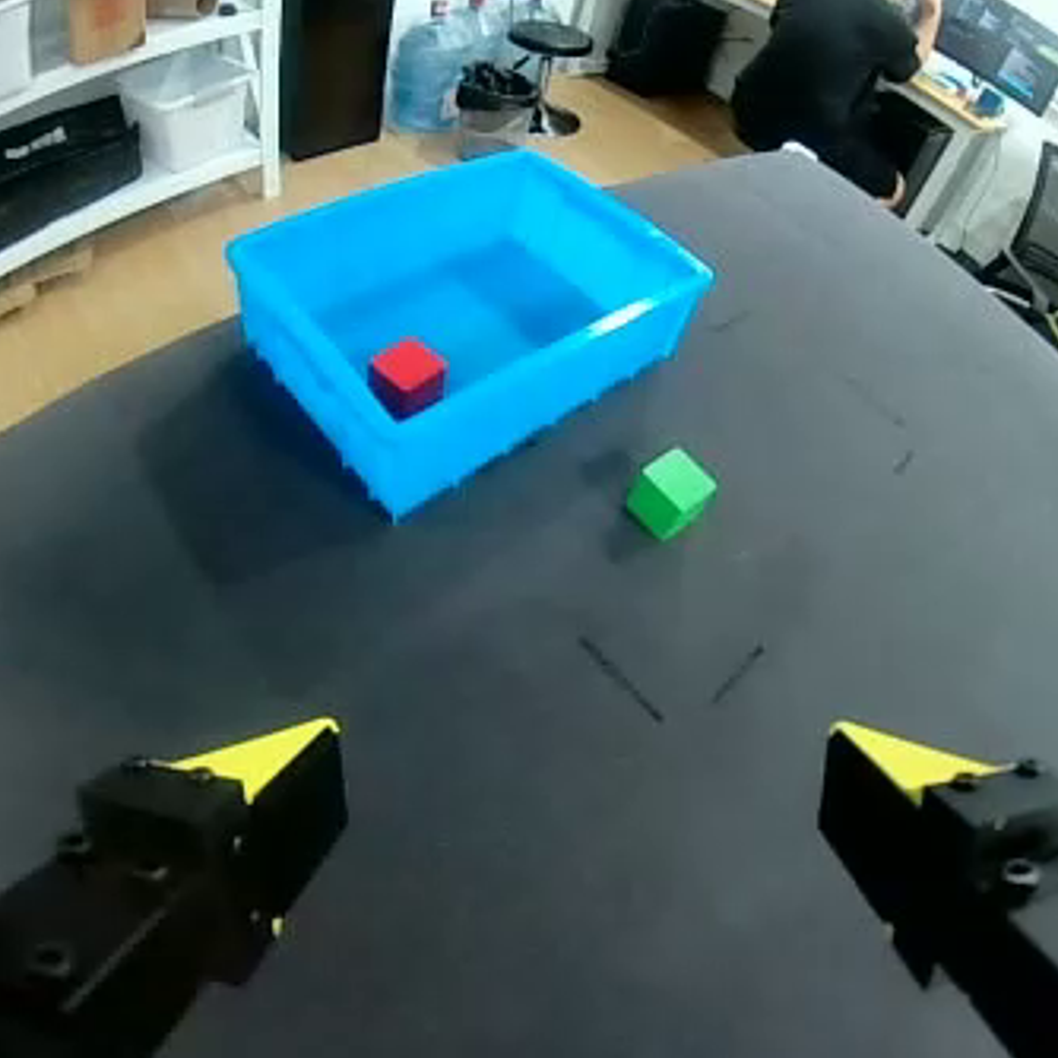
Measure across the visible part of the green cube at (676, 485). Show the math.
Actual span ≈ 4.0 cm
Opposite edges: (642, 520), (698, 464)
Apparent span = √((698 − 642)² + (520 − 464)²) = 79 px
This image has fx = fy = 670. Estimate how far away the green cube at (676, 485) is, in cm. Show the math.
Depth = focal length × actual span ÷ apparent span = 670 × 4.0 ÷ 79 = 33.9 cm
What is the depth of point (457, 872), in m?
0.223
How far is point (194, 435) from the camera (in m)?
0.311
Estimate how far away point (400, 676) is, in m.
0.267
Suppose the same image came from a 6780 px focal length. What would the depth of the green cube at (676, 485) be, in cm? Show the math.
Depth = focal length × actual span ÷ apparent span = 6780 × 4.0 ÷ 79 = 343.3 cm
